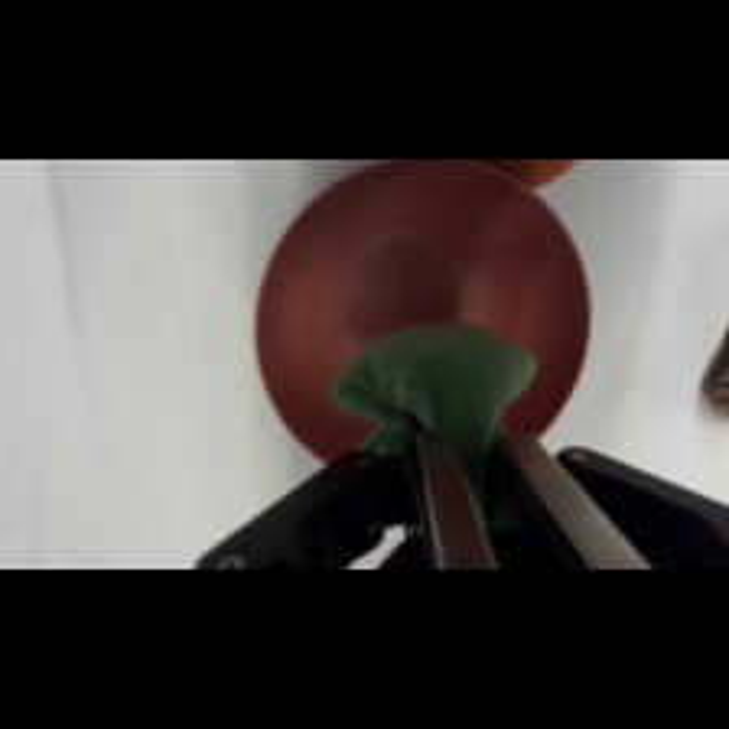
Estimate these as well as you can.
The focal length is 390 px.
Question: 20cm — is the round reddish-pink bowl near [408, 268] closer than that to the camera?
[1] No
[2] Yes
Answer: 1

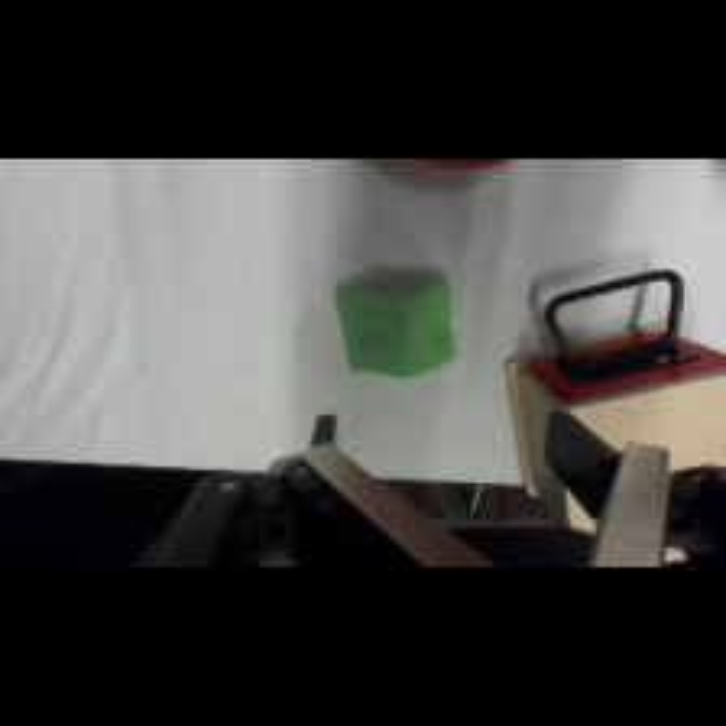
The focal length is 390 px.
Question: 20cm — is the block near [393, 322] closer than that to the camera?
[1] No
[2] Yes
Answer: 1

